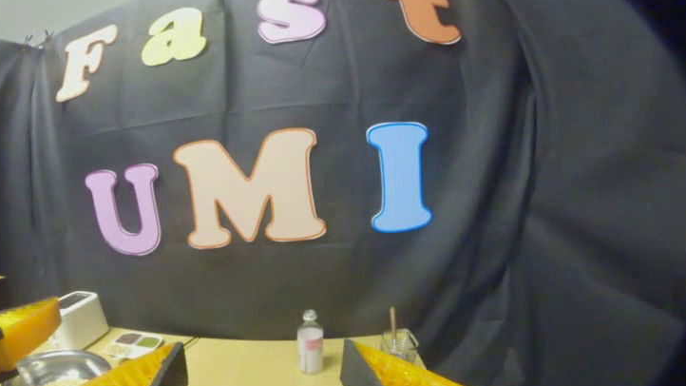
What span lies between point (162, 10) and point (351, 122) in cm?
72.9

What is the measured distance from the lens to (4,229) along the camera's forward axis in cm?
55.3

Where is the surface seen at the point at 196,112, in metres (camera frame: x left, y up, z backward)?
(0.375, 0.253, -0.718)

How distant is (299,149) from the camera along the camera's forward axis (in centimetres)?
74.2

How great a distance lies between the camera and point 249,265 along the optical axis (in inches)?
29.72

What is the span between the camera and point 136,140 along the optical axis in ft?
2.316

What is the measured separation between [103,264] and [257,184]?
0.583m

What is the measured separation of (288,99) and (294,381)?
0.769 m

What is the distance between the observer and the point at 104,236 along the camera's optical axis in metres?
0.703

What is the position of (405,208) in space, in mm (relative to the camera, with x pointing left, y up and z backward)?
(-159, -42, -760)

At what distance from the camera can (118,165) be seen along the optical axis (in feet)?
2.305

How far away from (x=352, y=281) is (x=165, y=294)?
0.546 m

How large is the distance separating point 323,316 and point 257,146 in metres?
0.545

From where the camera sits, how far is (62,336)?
1.596ft

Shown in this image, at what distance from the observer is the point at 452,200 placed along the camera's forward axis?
762mm

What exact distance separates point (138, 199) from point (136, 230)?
0.355 feet

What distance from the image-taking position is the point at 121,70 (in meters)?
0.685

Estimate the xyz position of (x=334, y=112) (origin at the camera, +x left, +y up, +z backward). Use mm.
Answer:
(12, 226, -739)
